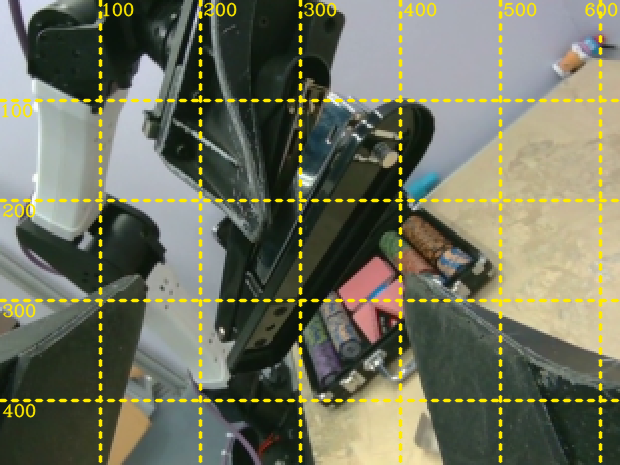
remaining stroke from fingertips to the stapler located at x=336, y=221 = 0.04 meters.
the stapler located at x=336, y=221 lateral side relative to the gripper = Right.
